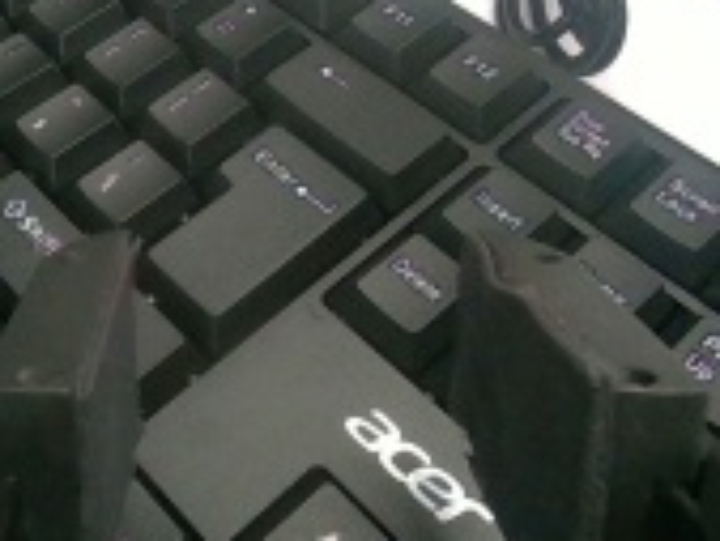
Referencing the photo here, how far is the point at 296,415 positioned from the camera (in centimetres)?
13.2

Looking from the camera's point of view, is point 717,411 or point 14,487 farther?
point 717,411

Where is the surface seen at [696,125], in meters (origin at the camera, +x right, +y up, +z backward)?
(0.065, 0.029, -0.194)

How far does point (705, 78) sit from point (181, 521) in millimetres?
143

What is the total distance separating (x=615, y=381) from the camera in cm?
7.3

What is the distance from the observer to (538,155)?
15.6cm

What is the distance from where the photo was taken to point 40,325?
81mm

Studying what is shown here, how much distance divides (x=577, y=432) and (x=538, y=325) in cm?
1.0

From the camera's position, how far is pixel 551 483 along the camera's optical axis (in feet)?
0.26

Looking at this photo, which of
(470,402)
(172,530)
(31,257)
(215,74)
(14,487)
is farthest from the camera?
(215,74)

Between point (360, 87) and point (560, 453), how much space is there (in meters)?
0.10

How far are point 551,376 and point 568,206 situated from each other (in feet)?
0.26

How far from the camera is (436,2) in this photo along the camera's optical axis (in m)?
0.18

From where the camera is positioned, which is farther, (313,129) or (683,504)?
(313,129)

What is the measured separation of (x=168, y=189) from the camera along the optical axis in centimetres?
14.7

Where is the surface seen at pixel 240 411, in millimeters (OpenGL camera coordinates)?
(-17, -20, -132)

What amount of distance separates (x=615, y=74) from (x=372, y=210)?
0.08 m

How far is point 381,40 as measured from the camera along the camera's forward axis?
0.551ft

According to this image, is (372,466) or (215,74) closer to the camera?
(372,466)

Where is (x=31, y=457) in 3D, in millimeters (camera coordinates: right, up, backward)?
(-27, -15, -72)

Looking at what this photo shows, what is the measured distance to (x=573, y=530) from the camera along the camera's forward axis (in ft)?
0.25

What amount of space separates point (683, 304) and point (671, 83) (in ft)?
0.24

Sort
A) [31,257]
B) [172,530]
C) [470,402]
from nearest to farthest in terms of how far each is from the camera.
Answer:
[470,402]
[172,530]
[31,257]
